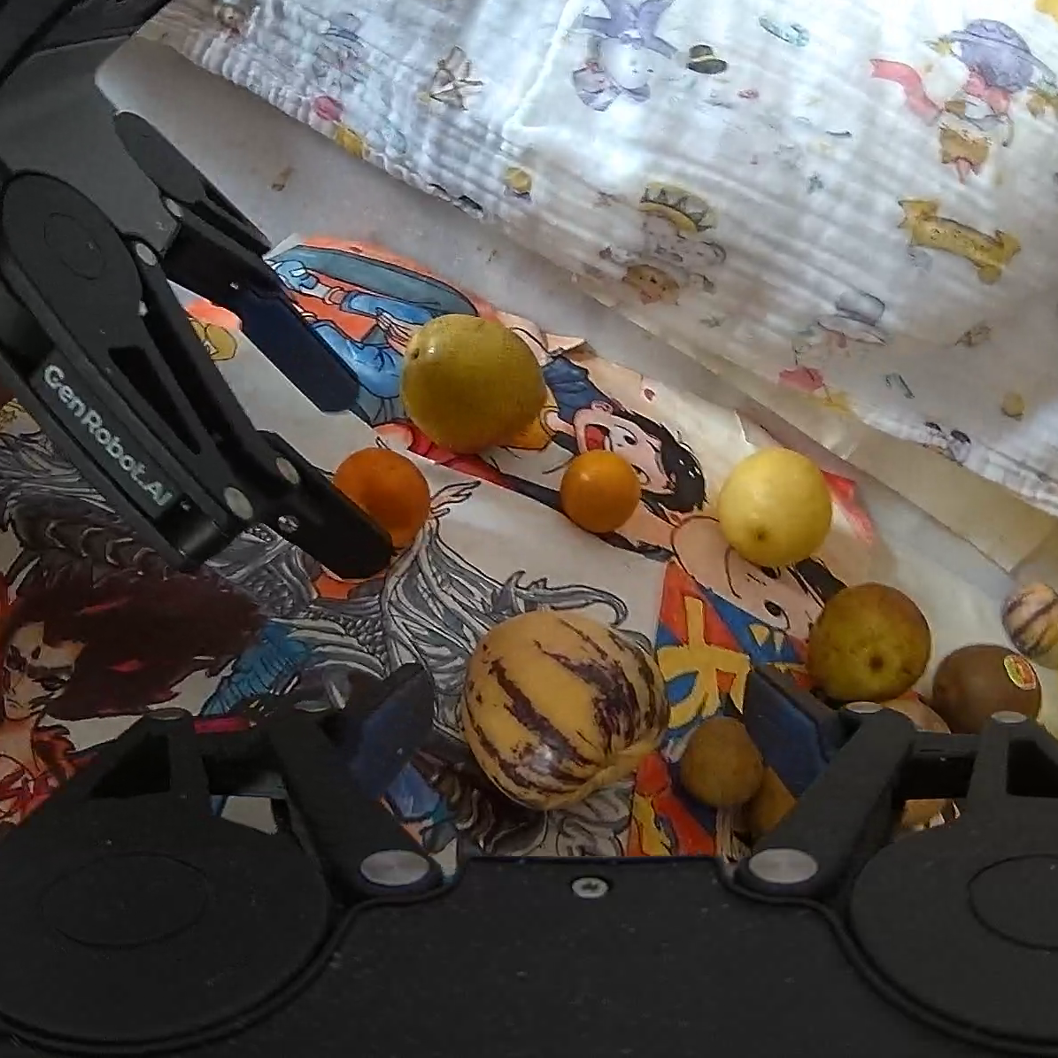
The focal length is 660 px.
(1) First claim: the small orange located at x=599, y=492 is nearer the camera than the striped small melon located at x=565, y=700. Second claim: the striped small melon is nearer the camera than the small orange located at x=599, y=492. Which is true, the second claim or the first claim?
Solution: the second claim
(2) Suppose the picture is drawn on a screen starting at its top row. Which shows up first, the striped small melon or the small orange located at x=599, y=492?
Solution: the small orange
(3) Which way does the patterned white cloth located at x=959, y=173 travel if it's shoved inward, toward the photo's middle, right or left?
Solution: left
